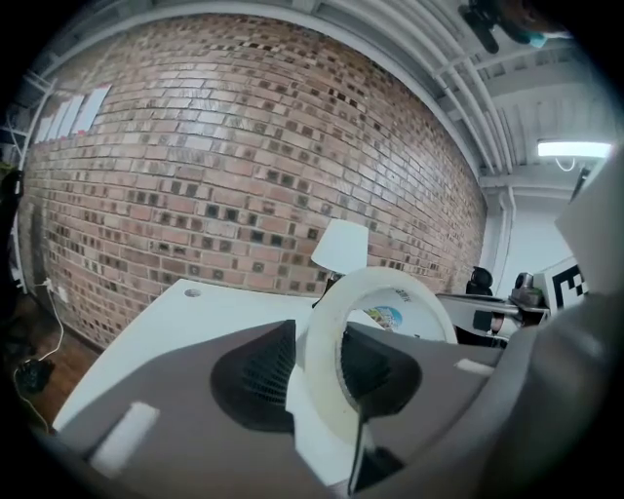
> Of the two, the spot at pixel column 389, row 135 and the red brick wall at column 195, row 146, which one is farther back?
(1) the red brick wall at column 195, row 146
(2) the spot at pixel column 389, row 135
2
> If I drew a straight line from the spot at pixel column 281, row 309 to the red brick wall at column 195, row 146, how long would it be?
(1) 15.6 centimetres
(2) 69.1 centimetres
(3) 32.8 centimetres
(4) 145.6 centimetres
2
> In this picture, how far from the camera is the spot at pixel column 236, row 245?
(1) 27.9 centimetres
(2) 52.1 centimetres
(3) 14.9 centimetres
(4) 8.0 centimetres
2
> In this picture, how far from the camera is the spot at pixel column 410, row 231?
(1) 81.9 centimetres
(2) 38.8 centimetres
1
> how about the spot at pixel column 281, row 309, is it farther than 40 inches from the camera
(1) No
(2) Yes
1
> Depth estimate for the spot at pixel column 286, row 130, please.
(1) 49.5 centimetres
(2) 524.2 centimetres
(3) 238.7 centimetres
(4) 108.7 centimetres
1
